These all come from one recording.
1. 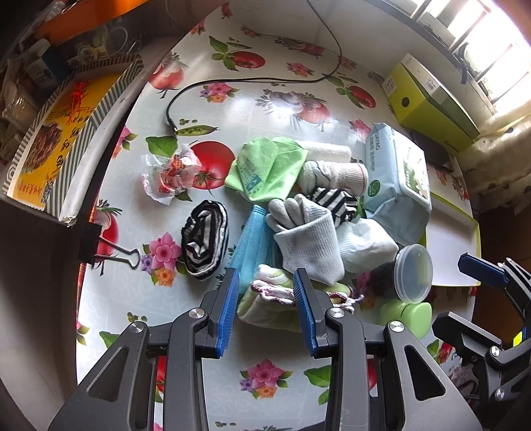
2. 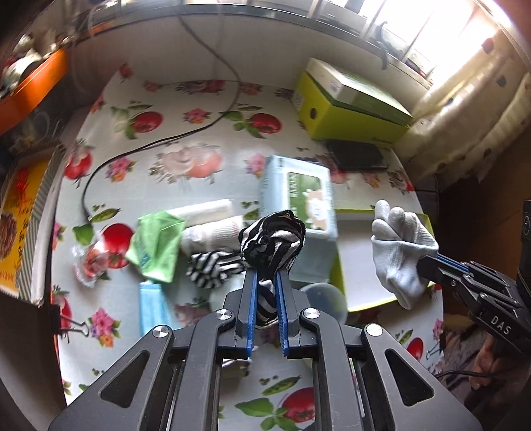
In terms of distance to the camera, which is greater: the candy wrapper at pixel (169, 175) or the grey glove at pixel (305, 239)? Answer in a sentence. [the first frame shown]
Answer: The candy wrapper sits farther back.
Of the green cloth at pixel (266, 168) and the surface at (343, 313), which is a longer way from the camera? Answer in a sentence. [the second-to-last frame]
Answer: That would be the green cloth at pixel (266, 168).
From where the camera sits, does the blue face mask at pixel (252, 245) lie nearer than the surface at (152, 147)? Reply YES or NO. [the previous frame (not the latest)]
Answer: YES.
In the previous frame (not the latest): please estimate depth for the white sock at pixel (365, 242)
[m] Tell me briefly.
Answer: Somewhere near 0.191 m.
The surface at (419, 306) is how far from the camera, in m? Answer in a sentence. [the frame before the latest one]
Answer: I'd estimate 0.173 m.
